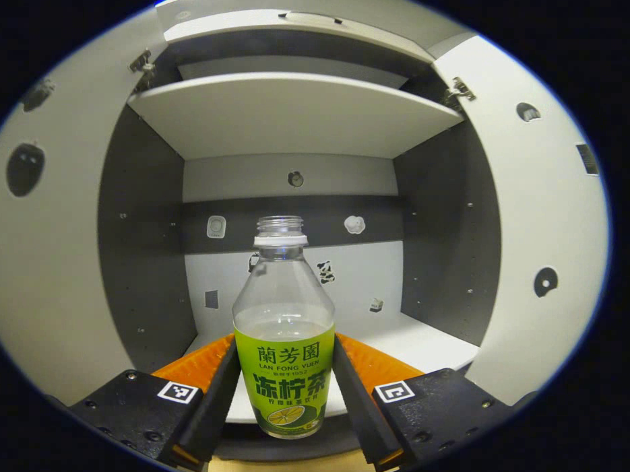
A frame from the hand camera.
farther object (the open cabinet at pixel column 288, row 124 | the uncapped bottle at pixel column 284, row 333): the open cabinet
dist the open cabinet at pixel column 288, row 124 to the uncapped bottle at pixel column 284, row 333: 0.331m
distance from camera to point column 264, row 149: 0.390m
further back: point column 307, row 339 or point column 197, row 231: point column 197, row 231
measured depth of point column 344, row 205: 0.442m
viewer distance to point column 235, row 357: 0.106m
